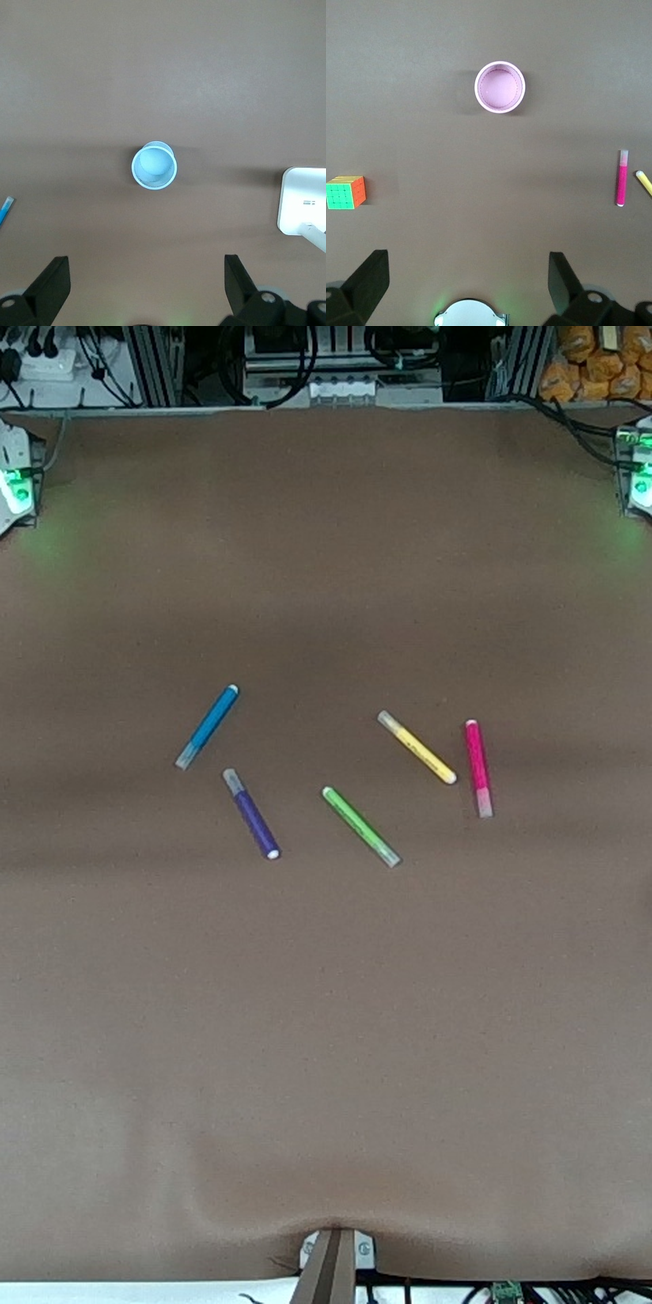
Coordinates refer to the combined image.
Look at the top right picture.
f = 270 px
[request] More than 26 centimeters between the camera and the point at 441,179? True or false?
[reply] True.
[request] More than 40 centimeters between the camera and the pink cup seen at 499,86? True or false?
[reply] True.
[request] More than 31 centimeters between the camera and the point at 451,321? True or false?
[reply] True.
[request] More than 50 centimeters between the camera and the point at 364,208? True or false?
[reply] True.
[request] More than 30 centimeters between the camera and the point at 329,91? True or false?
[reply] True.
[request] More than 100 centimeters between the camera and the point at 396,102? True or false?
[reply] False.
